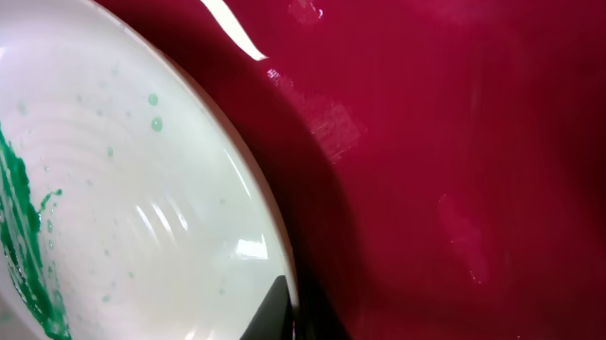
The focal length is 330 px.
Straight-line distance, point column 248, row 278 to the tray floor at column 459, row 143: 7.4 centimetres.
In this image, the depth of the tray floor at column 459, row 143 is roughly 7.7 centimetres.
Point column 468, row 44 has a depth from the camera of 7.1 centimetres.
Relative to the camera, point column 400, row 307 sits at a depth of 9.4 centimetres.
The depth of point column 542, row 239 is 7.8 centimetres.
